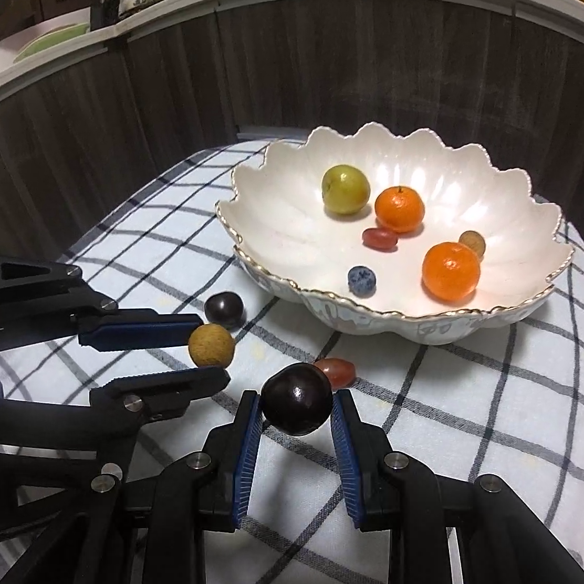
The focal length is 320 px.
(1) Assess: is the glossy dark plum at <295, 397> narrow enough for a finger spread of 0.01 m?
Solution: no
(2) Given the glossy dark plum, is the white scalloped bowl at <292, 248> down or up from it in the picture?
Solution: up
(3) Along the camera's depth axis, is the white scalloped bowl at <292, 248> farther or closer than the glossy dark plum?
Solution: farther
